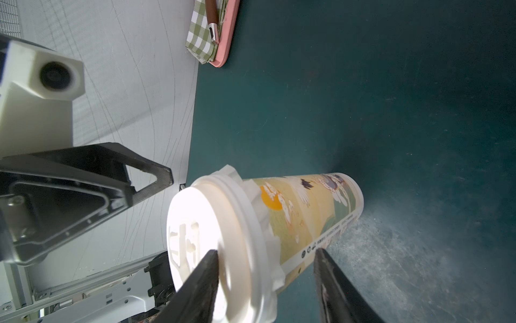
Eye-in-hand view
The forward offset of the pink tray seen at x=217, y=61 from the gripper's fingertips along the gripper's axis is 16.0 inches.
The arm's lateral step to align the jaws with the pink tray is 4.1 inches to the left.
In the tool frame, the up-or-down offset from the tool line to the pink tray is 3.5 inches up.
